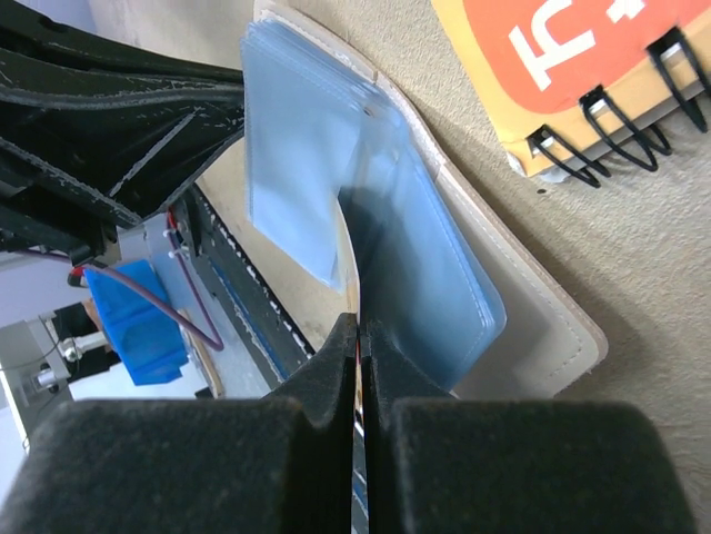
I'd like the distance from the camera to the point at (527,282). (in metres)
about 0.11 metres
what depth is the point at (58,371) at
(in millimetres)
about 930 millimetres
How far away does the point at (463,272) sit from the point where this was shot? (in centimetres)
about 11 centimetres
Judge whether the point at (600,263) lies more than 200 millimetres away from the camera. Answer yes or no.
no
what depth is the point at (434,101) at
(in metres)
about 0.12 metres
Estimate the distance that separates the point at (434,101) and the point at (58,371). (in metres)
about 1.09 metres
